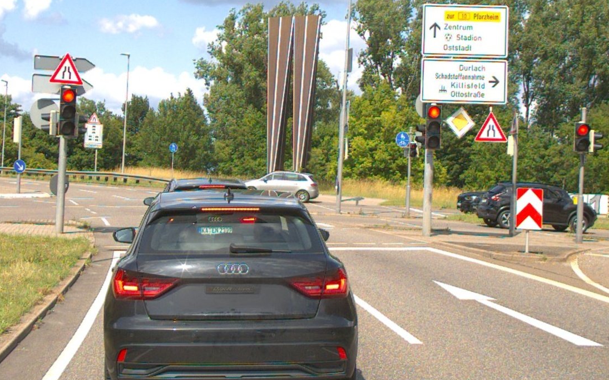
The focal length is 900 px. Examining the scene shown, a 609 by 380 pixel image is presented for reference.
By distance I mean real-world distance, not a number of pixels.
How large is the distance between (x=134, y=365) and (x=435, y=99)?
19149 millimetres

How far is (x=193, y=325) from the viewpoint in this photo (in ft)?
18.3

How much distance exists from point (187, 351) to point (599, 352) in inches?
172

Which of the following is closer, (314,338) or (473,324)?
(314,338)

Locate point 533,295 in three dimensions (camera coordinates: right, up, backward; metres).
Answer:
(3.00, -1.33, -12.12)

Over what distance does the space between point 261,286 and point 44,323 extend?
13.7 feet

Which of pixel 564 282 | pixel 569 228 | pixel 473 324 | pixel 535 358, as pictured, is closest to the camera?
pixel 535 358

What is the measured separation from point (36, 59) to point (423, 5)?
1011cm

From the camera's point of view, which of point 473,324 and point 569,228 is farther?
point 569,228

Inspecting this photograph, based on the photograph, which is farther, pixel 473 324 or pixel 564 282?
pixel 564 282

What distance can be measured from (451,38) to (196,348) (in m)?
19.4

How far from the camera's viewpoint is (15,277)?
38.2ft

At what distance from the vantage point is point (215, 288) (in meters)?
5.84

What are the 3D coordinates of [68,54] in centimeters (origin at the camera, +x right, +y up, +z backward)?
(-580, 316, -2162)

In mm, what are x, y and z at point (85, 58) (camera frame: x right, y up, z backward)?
(-5433, 3117, -21961)

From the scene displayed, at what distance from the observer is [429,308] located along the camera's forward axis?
10.7 meters

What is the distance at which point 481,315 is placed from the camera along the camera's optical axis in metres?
10.4

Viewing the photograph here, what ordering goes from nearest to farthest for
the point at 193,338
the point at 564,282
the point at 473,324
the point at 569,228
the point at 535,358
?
the point at 193,338
the point at 535,358
the point at 473,324
the point at 564,282
the point at 569,228

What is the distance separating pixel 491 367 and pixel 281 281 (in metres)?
2.59

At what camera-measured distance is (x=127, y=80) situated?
59.4 meters

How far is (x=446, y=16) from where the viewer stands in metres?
23.9

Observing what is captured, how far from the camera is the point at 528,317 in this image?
1024cm

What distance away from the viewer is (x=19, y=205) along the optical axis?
1318 inches
